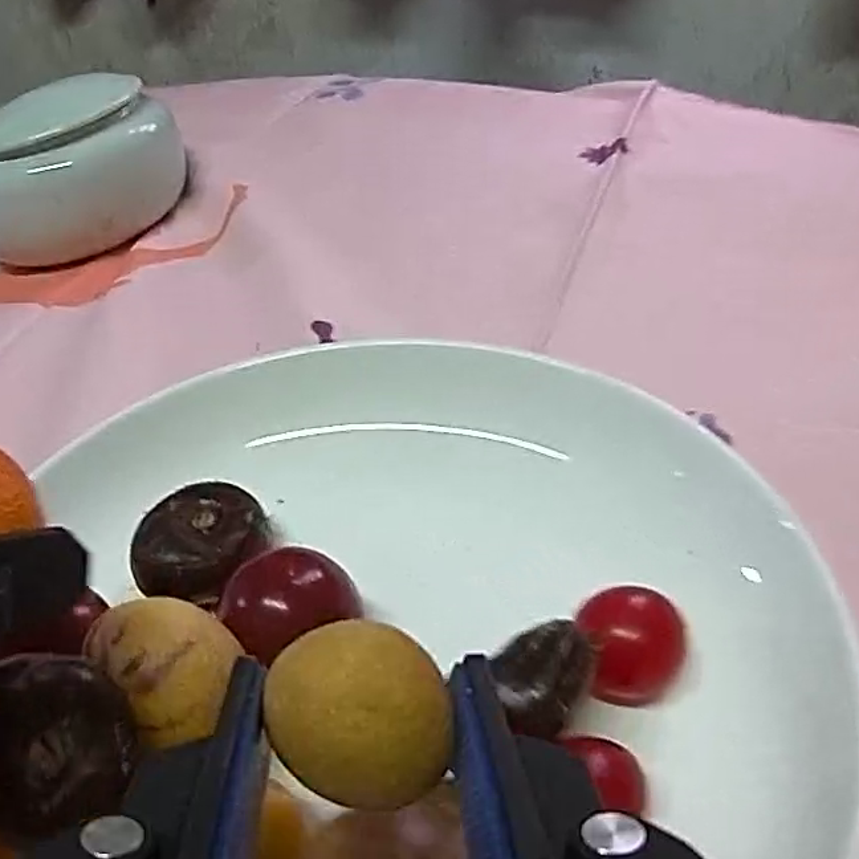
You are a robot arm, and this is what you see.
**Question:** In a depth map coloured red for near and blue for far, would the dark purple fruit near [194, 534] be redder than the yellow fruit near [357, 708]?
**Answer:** No.

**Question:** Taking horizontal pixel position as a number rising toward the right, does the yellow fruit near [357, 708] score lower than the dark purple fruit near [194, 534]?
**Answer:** No.

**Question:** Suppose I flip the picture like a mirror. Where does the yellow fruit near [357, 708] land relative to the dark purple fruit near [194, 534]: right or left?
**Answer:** Left.

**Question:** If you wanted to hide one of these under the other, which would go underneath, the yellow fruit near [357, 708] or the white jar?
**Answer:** The yellow fruit.

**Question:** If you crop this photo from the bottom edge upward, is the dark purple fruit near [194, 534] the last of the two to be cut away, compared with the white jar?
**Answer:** No.

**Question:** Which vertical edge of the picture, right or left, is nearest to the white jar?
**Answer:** Left.

